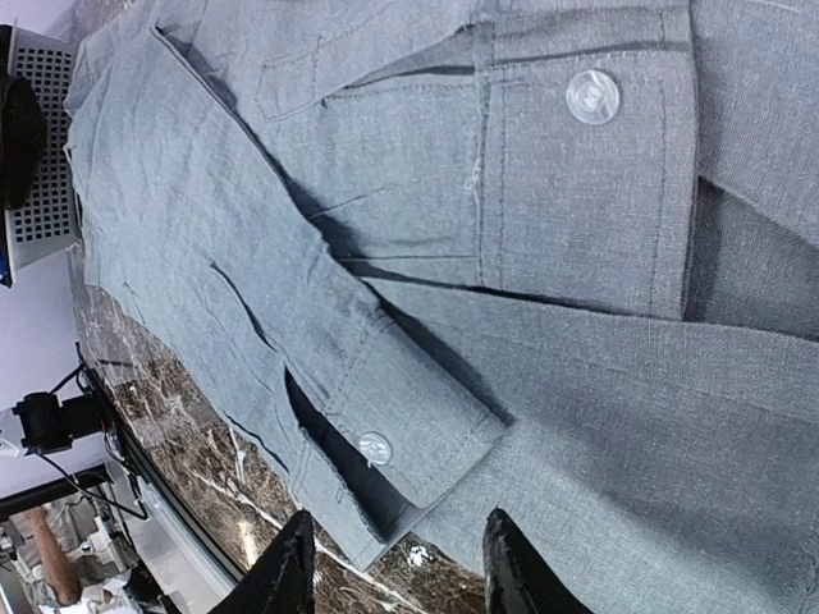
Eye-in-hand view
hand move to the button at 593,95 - 1.6 inches to the right; 3.7 inches up; 1.1 inches forward
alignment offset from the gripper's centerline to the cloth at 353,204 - 0.6 inches to the left; 2.3 inches up
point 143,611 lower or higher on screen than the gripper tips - lower
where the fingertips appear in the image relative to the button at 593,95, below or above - below
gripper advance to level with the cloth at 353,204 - 2.9 inches
